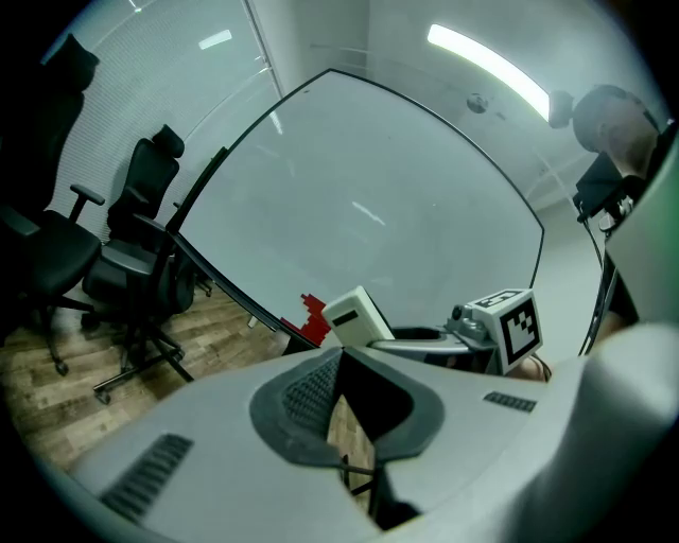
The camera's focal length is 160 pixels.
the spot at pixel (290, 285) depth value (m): 0.360
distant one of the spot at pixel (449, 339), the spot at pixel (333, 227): spot at pixel (333, 227)
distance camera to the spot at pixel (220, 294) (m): 1.433
